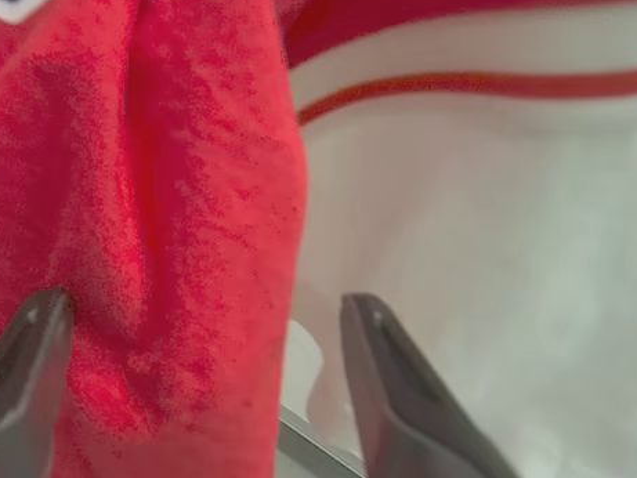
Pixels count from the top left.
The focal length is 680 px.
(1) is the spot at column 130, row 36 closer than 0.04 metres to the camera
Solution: No.
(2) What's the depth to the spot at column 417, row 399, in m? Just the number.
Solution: 0.087
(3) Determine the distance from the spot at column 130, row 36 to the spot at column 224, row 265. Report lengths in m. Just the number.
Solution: 0.035
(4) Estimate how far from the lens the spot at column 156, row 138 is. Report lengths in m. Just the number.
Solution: 0.094
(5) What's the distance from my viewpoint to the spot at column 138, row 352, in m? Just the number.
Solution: 0.096
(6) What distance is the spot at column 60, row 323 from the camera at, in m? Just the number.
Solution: 0.092
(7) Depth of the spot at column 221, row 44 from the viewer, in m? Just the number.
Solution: 0.091
